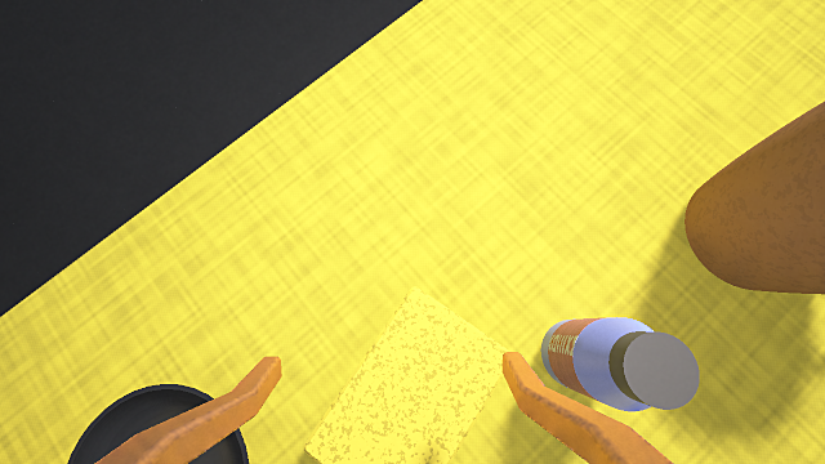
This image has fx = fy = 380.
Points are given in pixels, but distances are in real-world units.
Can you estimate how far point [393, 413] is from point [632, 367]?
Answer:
12.5 cm.
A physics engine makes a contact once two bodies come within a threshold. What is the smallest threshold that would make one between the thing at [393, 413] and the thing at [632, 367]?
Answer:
2.3 cm.
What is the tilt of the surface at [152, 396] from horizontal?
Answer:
53°.
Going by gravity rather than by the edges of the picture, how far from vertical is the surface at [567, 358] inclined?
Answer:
0°.
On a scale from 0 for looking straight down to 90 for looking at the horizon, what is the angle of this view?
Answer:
14°.
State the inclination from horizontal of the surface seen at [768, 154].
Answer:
87°.
